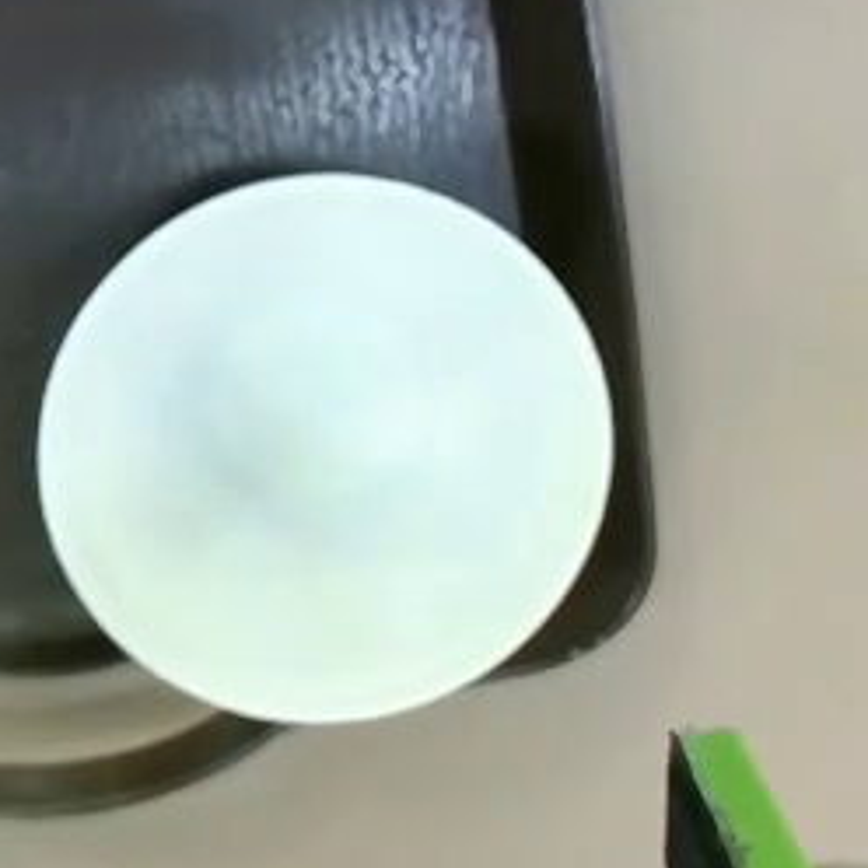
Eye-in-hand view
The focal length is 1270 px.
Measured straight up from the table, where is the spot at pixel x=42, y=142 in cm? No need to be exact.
~0 cm

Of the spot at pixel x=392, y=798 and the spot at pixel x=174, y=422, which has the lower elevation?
the spot at pixel x=392, y=798

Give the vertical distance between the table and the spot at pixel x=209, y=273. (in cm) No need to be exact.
~5 cm

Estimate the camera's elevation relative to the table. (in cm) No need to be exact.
~29 cm

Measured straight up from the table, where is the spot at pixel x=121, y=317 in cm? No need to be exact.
~6 cm

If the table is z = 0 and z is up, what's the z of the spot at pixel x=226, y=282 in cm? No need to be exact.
~5 cm

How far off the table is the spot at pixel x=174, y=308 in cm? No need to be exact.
~5 cm

